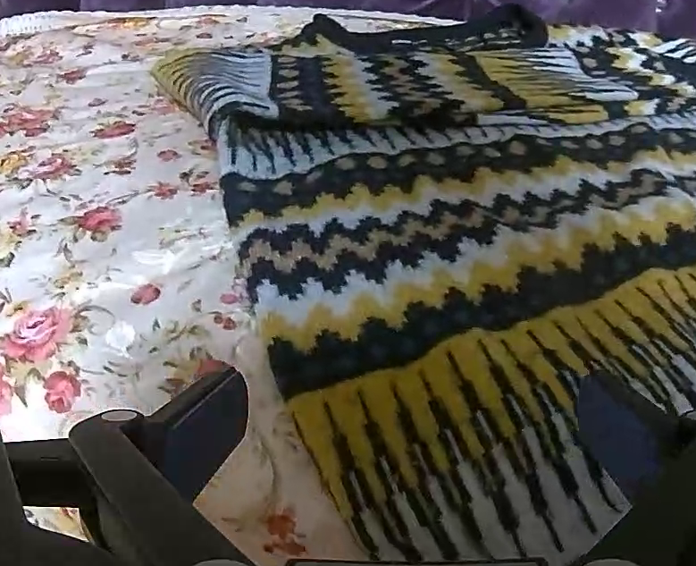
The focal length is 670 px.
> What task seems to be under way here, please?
The gripper appears to be folding or handling a piece of clothing laid on a bed.
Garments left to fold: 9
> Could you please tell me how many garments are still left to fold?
9 garments
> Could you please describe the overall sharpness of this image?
Slightly soft and grainy
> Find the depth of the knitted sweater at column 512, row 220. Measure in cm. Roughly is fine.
Approx. 28 centimetres.
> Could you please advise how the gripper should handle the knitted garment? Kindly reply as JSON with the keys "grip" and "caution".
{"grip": "pinch a folded edge or hem gently", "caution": "avoid snagging or stretching the knit"}
